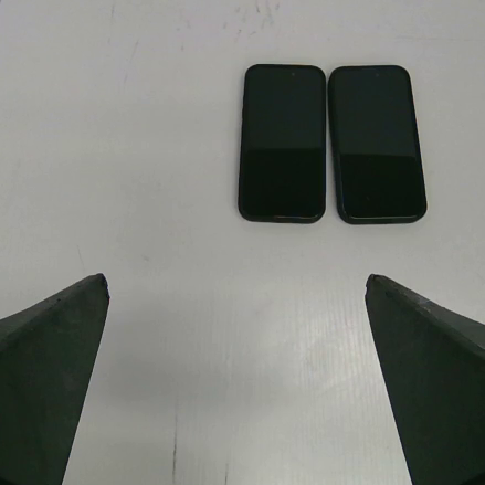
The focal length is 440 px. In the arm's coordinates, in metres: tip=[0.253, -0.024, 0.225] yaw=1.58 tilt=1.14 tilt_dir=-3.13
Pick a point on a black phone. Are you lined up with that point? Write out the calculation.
Black phone: at (284, 125)
Where the gripper would land if lowered straight down: (242, 321)
Offset right in the picture ≈ 0.039 m
Offset up in the picture ≈ 0.172 m
Picture right, in the arm's axes = (cos(yaw), sin(yaw)) = (cos(1.58), sin(1.58)) = (-0.009, 1.000)
Picture up, in the arm's axes = (-sin(yaw), cos(yaw)) = (-1.000, -0.009)
Move = offset right · picture right + offset up · picture up = 0.039 · (-0.009, 1.000) + 0.172 · (-1.000, -0.009) = (-0.172, 0.037) m
New position = tip + move = (0.253, -0.024) + (-0.172, 0.037) = (0.081, 0.013) m
Length of the move = √((-0.172)² + 0.037²) = 0.176 m
Lined up (within 0.02 m)? 0.176 ≥ 0.02, so no
